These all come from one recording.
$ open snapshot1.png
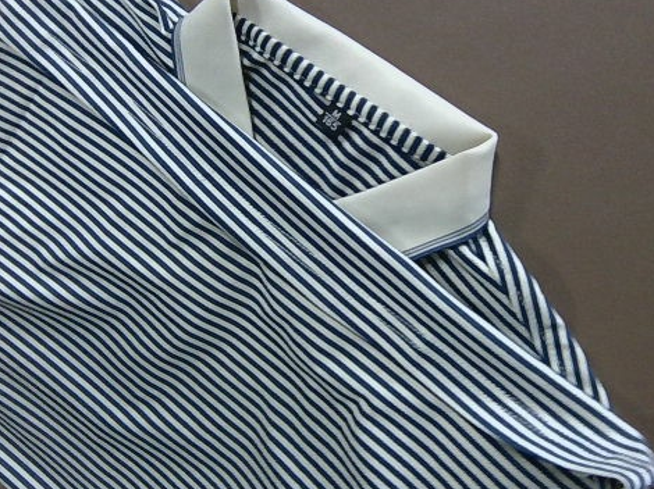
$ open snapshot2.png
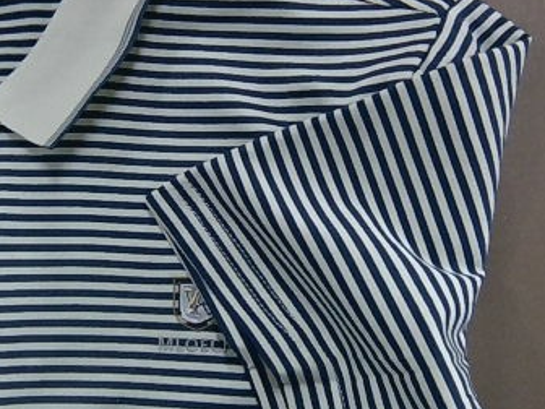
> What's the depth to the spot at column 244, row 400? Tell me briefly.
Depth: 29.4 cm.
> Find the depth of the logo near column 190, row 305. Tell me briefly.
Close to 30.4 cm.
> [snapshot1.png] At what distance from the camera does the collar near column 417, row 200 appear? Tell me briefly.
Looks like 29.6 cm.
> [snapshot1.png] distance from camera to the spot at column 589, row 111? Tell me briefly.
About 28.5 cm from the camera.
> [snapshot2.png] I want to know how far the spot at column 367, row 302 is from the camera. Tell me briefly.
Somewhere near 27.6 cm.
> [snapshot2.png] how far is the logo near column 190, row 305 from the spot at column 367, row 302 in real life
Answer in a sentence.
I get 7.4 cm.
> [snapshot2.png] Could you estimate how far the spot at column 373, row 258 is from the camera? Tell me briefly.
28.0 cm.
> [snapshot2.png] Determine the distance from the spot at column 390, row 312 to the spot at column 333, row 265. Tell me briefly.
About 2.7 cm.
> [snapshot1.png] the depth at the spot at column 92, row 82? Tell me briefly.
33.0 cm from the camera.
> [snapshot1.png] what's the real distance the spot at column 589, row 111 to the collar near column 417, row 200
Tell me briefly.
8.7 cm
